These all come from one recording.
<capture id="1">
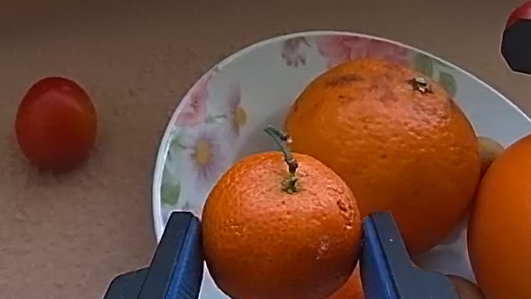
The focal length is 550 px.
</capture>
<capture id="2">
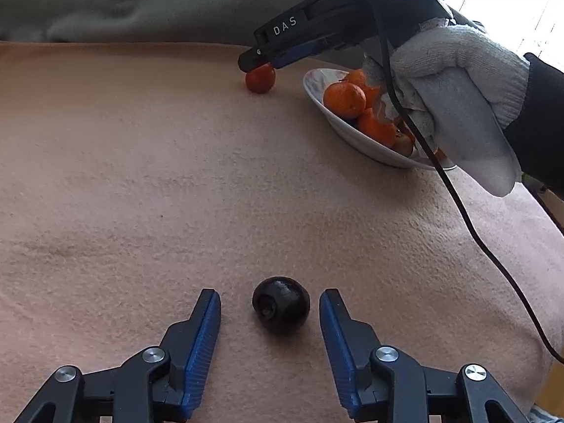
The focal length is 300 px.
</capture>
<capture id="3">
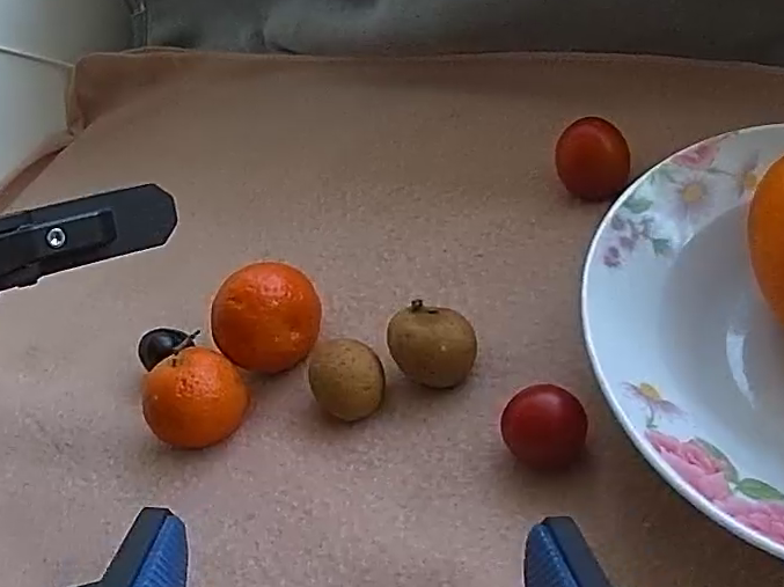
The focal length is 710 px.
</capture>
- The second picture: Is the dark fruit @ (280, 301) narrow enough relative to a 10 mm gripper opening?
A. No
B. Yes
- A.
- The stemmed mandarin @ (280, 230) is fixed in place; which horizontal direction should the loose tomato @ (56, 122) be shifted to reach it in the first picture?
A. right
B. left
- A.
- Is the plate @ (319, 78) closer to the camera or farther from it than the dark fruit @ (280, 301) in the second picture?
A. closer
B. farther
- B.
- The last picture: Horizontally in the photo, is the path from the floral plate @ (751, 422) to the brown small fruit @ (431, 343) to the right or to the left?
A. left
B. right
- A.
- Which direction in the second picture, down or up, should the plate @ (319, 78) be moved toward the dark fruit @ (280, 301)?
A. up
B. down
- B.
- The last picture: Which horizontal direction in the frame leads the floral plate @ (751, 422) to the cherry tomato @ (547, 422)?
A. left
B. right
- A.
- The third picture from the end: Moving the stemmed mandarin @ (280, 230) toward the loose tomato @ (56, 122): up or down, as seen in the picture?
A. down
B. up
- B.
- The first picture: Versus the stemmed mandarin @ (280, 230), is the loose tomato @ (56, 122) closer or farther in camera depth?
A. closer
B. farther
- B.
